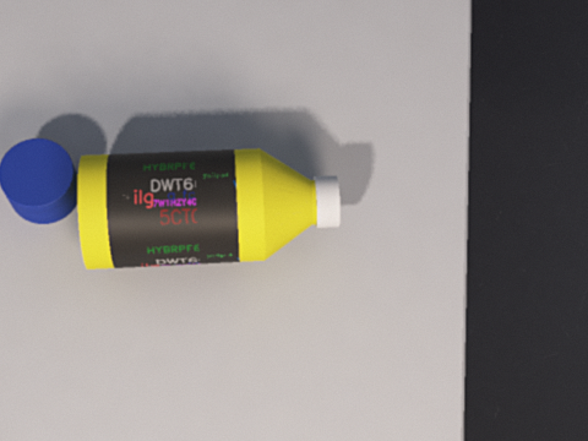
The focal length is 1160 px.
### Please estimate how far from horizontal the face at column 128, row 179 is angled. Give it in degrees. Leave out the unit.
13

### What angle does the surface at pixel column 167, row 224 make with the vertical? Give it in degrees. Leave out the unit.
55

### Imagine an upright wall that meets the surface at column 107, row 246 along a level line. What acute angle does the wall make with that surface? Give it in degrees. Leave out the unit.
34

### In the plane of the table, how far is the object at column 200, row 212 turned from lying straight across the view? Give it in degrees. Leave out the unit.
4

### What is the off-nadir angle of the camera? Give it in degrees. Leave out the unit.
18

